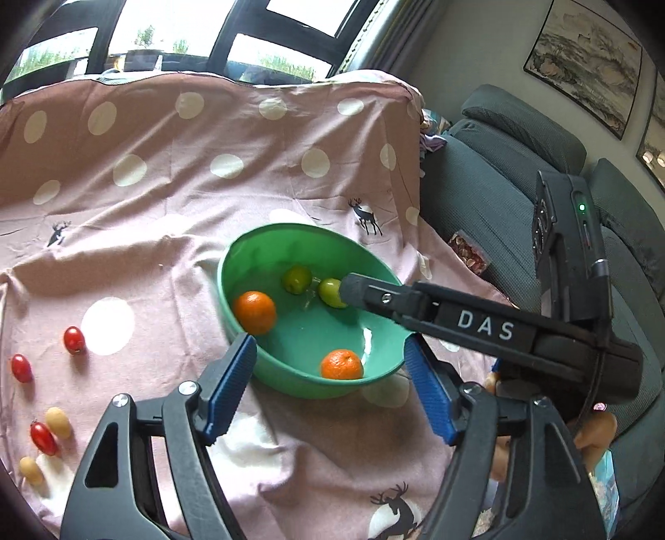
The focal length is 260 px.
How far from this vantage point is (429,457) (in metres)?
0.21

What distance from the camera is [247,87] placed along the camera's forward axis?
0.47 meters

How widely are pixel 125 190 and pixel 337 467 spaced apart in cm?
48.3

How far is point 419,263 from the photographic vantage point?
0.52 meters

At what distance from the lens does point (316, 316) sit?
31.4cm

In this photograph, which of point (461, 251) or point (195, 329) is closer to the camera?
point (195, 329)

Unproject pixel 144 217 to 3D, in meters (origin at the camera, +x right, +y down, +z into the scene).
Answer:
(-0.286, -0.083, 0.303)

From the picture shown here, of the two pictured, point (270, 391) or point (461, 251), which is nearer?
point (270, 391)

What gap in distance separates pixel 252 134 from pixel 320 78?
109.4 centimetres

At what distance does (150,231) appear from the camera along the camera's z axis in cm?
28.9

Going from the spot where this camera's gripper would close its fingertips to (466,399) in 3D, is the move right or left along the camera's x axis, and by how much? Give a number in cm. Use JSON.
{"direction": "right", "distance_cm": 4.5}

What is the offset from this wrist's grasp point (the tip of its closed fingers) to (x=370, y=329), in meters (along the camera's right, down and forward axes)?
(0.047, 0.037, 0.185)

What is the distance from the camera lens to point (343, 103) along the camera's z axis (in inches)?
21.95

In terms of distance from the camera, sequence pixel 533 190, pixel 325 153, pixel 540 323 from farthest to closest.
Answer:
pixel 533 190, pixel 325 153, pixel 540 323

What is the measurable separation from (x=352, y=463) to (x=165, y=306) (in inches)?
9.62

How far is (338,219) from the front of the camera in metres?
0.53

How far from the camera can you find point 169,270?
0.25 m

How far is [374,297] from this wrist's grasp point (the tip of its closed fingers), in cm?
3.1

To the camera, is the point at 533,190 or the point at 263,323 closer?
the point at 263,323

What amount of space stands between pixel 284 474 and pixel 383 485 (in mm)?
98

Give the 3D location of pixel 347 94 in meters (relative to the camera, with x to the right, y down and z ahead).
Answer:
(0.038, -0.468, 0.556)

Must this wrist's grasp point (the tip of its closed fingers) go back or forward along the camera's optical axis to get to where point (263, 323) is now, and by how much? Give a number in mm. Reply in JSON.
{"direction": "forward", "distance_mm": 106}

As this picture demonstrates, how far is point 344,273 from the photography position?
342mm

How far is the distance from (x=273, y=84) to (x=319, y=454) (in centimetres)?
148.3

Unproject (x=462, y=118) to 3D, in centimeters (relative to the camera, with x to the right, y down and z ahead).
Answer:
(60.0, -71.5, 92.0)

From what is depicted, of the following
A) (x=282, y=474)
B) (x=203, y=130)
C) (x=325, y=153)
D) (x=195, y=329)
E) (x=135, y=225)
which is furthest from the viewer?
(x=325, y=153)

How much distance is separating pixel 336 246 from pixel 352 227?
0.651 ft
